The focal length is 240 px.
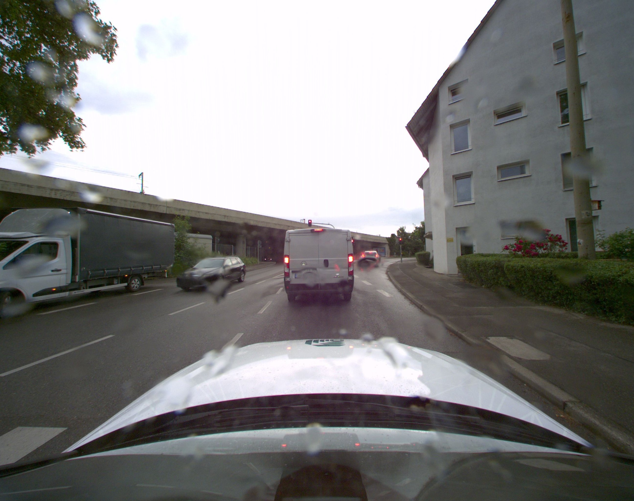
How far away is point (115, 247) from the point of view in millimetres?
9398

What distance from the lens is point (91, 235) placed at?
27.7 ft

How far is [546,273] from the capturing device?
17.7 ft

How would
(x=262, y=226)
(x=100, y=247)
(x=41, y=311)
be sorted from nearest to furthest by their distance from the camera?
(x=41, y=311) → (x=100, y=247) → (x=262, y=226)

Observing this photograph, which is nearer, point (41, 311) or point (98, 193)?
point (41, 311)

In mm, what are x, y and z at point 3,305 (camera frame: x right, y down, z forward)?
(-8272, 1447, 6177)

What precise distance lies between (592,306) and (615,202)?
7.90 meters

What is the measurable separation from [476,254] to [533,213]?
3476 mm

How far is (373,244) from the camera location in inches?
2764

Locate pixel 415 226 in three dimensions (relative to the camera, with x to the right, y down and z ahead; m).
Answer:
(13.22, -3.18, 33.19)

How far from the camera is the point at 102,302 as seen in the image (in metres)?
8.15

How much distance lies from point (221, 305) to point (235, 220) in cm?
2805

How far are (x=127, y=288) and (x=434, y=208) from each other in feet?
54.0

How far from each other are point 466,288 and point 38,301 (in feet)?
44.4

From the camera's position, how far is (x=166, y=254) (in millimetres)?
12372

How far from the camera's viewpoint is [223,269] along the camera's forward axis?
1140cm

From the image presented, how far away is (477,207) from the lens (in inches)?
460

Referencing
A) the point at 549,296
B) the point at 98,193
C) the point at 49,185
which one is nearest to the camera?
the point at 549,296

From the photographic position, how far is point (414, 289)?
878 cm

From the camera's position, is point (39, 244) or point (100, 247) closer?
point (39, 244)

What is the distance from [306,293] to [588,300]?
6.36 meters

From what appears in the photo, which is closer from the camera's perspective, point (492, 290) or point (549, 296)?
point (549, 296)

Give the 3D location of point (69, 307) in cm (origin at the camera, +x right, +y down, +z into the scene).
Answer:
(-802, 183, 754)
